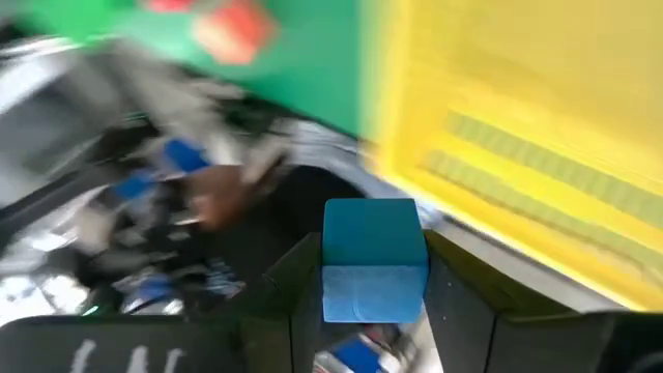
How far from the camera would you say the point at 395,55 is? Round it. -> 12 cm.
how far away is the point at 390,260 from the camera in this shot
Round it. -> 9 cm.
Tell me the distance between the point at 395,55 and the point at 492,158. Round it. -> 8 cm.
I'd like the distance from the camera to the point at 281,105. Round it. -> 32 cm.
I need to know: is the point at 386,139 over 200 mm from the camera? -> No.
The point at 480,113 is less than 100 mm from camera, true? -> No.
